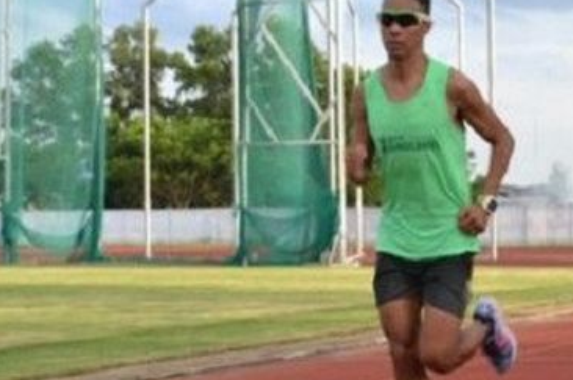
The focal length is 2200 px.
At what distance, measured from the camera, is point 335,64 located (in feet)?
168

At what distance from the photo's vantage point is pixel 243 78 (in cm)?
5128

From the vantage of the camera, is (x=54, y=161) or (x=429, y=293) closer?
(x=429, y=293)

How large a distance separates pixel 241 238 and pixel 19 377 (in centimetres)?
3265

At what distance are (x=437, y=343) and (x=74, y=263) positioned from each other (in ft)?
156

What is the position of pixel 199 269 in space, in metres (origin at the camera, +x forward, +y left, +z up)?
(50.86, 2.01, -1.84)

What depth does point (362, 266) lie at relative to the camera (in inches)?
2039

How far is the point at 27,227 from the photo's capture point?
5567 cm

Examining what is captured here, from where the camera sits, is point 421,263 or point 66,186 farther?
point 66,186

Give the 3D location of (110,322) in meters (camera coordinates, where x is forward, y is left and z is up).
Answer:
(27.59, 2.21, -1.67)

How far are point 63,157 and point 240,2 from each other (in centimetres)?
778

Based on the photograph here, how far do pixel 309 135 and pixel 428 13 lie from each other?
40.9 meters

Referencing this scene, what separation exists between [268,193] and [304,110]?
2075mm

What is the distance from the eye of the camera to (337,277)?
4405 cm

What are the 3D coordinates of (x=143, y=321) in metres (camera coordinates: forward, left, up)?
(27.92, 1.82, -1.67)

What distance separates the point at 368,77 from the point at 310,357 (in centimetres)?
1187

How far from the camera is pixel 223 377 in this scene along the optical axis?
1885cm

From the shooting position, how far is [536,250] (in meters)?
79.7

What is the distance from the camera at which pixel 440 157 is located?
31.4 feet

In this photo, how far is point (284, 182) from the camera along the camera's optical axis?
5020cm
